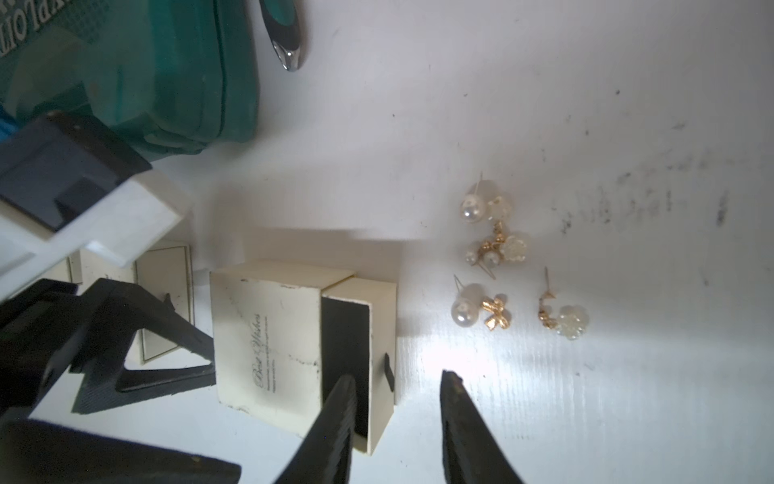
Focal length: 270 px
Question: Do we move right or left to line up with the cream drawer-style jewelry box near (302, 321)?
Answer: left

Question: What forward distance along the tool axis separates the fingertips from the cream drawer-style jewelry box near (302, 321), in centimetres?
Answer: 3.3

